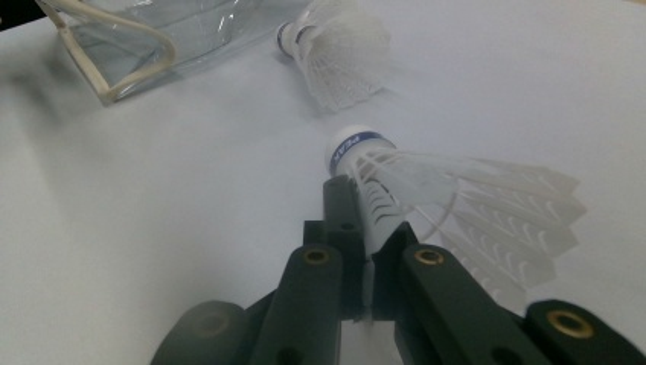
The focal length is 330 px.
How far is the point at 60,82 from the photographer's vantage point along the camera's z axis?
30.3cm

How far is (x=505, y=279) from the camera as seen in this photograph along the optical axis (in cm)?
11.0

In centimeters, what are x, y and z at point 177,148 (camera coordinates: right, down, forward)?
(-9.9, -2.3, 22.5)

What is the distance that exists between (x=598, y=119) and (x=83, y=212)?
31.2cm

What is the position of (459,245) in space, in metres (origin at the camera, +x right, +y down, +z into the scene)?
(0.046, 0.022, 0.112)

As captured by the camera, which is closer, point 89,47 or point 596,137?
point 596,137

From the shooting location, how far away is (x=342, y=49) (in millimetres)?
229

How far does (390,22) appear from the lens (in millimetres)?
303

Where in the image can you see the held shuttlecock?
(427, 189)

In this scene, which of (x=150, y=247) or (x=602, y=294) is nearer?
(x=602, y=294)

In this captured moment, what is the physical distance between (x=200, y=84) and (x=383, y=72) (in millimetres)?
148

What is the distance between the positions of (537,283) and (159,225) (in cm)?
18.0

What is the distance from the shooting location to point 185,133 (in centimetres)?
23.4

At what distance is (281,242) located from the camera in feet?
0.55

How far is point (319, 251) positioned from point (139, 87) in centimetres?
27.3

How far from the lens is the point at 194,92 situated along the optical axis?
267mm

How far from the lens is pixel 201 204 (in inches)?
7.48

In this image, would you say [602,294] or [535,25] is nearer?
[602,294]
